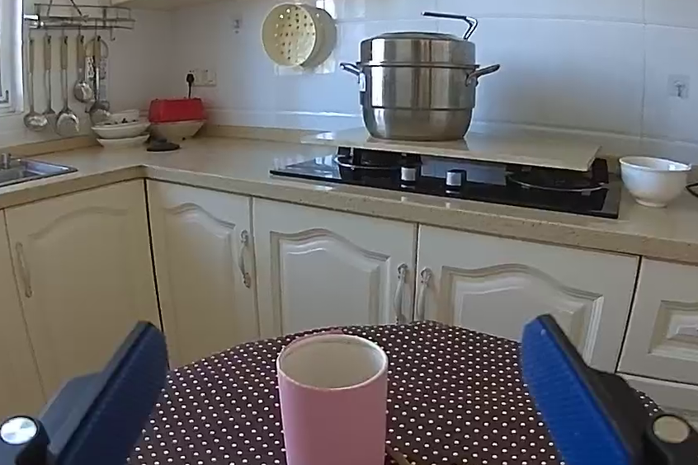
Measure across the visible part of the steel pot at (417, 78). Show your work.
Real span ≈ 28.5 cm
Edges: (362, 111), (474, 61)
Span in pixels = √((474 − 362)² + (111 − 61)²) = 123 px
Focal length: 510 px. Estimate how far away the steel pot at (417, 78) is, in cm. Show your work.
Distance = focal length × real span / span in pixels = 510 × 28.5 / 123 = 118.2 cm
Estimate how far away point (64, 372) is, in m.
1.148
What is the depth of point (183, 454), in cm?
37.9
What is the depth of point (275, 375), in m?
0.513
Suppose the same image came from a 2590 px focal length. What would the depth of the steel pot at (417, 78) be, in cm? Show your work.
Distance = focal length × real span / span in pixels = 2590 × 28.5 / 123 = 600.1 cm
